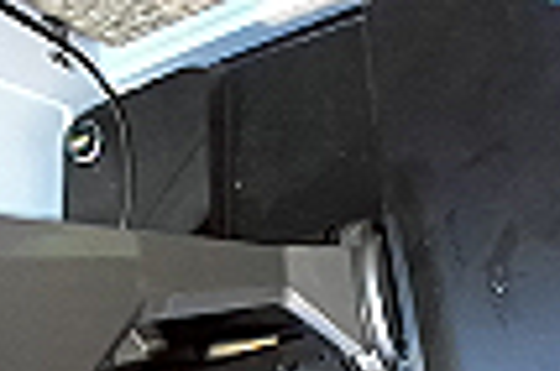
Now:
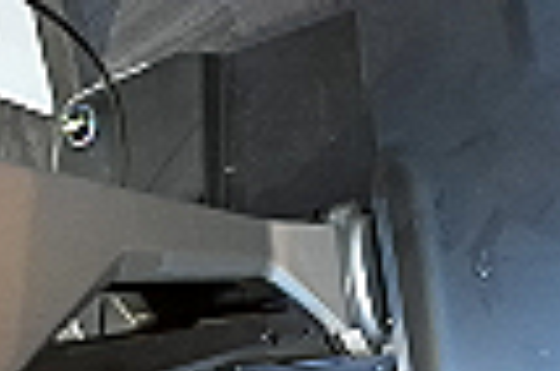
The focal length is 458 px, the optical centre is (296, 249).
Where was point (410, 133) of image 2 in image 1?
[420, 146]
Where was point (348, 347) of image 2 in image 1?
[363, 369]
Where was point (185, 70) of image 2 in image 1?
[189, 85]
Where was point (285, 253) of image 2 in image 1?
[299, 279]
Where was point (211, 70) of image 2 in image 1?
[216, 85]
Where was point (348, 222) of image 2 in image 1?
[359, 241]
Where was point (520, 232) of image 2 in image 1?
[536, 247]
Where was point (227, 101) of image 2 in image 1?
[232, 115]
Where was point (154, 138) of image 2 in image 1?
[160, 154]
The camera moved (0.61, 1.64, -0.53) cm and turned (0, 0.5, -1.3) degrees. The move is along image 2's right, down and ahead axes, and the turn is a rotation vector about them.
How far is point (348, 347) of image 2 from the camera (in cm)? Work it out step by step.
In image 1: (363, 369)
Lens distortion: small
With the camera's turn undone = (363, 369) rotated by (0, -0.5, 1.3) degrees = (356, 370)
Parallax in y = 370 - 347 = 23 px
Pixels from centre = 370 - 249 = 121 px
Depth = (focal length * move down - pixels from centre * move ahead) / parallax = (458 * 1.64 - 121 * (-0.53)) / 23 = (751.12 - (-64.13)) / 23 = 815.25 / 23 = 35.4 cm
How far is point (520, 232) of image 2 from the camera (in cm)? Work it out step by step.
In image 1: (536, 247)
Lens distortion: small
With the camera's turn undone = (536, 247) rotated by (0, -0.5, 1.3) degrees = (531, 252)
Parallax in y = 252 - 232 = 20 px
Pixels from centre = 252 - 249 = 3 px
Depth = (focal length * move down - pixels from centre * move ahead) / parallax = (458 * 1.64 - 3 * (-0.53)) / 20 = (751.12 - (-1.59)) / 20 = 752.71 / 20 = 37.6 cm
